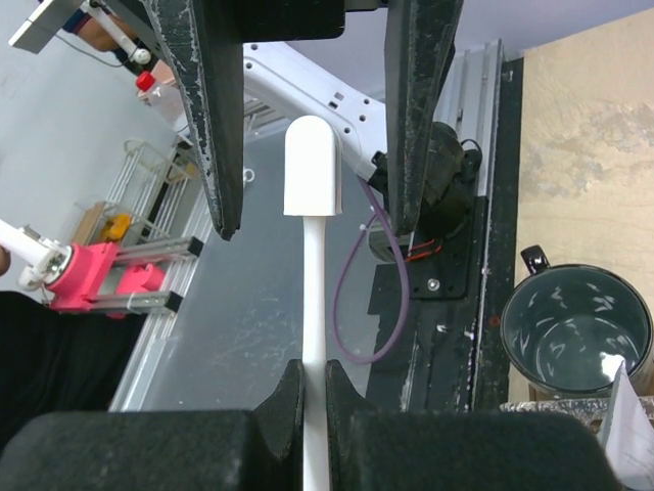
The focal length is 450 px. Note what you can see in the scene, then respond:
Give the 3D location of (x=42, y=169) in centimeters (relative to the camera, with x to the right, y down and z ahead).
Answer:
(-152.8, -40.8, 235.3)

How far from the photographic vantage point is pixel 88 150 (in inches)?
101.05

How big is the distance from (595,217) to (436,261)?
0.532 feet

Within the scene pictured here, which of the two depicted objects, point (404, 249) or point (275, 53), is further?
point (404, 249)

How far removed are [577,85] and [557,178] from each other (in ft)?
0.441

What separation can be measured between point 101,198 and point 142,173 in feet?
1.098

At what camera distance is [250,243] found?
73.5cm

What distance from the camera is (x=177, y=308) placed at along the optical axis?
76.1 cm

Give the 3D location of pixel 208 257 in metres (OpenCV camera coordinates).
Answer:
(-0.210, 0.021, 0.788)

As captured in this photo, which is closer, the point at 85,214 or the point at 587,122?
the point at 587,122

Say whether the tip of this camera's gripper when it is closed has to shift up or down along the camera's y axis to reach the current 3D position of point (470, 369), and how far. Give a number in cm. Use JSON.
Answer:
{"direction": "down", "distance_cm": 8.4}

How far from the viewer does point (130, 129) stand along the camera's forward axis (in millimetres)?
2806

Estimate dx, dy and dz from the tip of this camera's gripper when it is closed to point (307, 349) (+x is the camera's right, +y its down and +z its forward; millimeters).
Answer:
(-3, -5, -6)

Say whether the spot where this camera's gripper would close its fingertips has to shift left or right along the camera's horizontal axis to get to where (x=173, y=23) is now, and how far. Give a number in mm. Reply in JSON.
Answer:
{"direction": "left", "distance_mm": 34}

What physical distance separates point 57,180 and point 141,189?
0.499m

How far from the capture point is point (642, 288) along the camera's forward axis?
38.1 cm

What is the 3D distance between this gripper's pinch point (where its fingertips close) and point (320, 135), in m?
0.073

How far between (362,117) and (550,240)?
0.228 m

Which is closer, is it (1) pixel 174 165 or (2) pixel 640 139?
(2) pixel 640 139

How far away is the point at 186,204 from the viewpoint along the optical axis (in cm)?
277.8

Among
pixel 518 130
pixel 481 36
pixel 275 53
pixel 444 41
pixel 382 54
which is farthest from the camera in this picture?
pixel 382 54

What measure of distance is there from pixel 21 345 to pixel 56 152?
72.24 inches

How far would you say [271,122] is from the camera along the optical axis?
0.898 metres

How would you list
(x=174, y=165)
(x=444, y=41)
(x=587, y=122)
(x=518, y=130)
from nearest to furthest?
1. (x=444, y=41)
2. (x=587, y=122)
3. (x=518, y=130)
4. (x=174, y=165)

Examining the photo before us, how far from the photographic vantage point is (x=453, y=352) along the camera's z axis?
0.449 metres

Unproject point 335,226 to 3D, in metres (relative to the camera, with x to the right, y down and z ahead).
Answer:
(0.012, -0.027, 0.635)

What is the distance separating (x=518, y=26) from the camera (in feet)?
1.996
